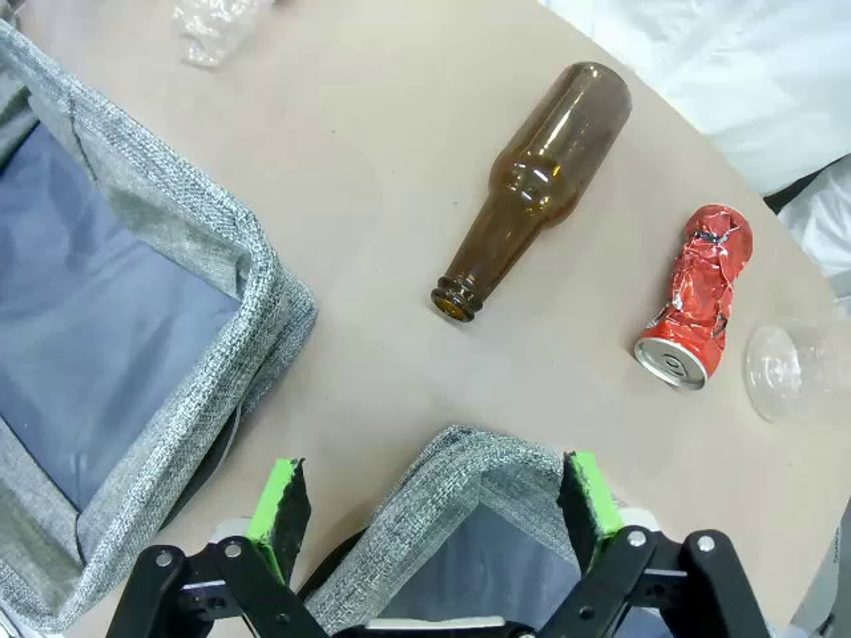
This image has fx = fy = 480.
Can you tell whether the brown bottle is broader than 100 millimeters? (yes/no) no
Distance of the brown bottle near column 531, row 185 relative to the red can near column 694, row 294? ~128 millimeters
